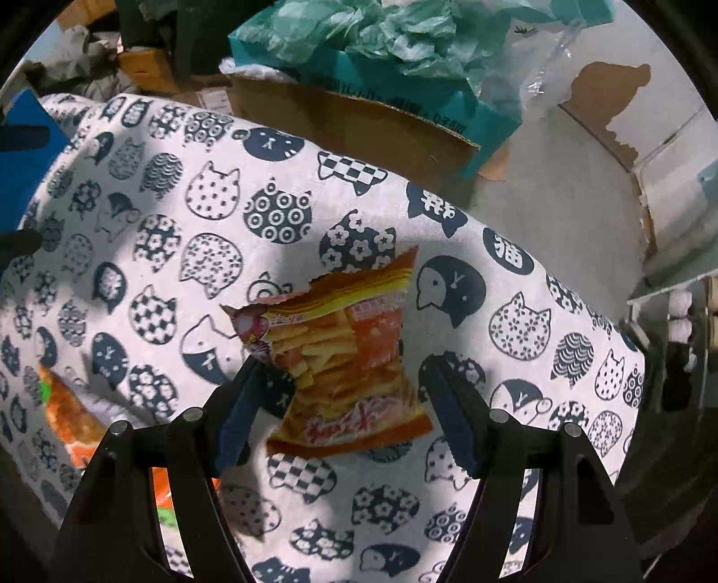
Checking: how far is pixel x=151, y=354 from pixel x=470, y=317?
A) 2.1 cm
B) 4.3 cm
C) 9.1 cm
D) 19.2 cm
D
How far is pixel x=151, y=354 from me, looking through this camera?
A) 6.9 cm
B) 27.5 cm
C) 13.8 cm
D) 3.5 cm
C
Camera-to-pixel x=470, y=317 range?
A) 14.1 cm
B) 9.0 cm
A
